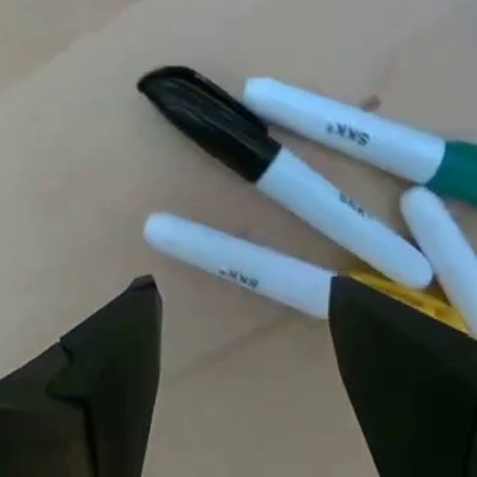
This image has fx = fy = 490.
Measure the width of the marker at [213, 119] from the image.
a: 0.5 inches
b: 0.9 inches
a
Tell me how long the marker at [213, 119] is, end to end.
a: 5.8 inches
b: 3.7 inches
b
